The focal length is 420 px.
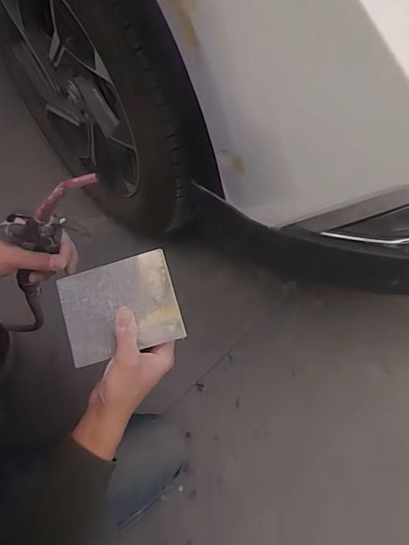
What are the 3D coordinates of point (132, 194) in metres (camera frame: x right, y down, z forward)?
(-0.168, -0.181, 0.967)

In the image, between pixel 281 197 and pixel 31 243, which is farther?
pixel 281 197

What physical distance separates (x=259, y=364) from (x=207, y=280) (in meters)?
0.237

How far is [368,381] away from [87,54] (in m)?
0.907

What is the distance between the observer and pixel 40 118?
1.109m

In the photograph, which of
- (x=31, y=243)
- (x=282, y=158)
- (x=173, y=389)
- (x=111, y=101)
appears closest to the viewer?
(x=31, y=243)

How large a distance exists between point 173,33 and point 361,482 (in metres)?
0.887

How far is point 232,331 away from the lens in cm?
100.8

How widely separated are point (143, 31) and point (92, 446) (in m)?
0.537

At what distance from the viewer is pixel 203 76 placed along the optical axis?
0.504m

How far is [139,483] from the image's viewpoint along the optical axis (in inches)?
28.46

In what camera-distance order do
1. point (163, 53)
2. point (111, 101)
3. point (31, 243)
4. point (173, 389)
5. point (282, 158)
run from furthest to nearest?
point (173, 389), point (111, 101), point (163, 53), point (282, 158), point (31, 243)

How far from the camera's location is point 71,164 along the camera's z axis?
116.1 cm

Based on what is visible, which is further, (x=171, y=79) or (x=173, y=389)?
(x=173, y=389)

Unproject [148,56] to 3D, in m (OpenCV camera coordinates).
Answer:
(-0.082, -0.314, 0.606)

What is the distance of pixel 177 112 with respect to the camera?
0.648 metres

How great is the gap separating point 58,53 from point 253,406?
0.834 m

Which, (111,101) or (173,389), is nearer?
(111,101)

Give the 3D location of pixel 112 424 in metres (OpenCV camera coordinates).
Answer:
(-0.092, 0.153, 0.418)

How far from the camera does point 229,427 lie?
0.885m

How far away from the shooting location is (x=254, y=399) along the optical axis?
0.933m

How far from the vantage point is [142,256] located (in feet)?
1.477
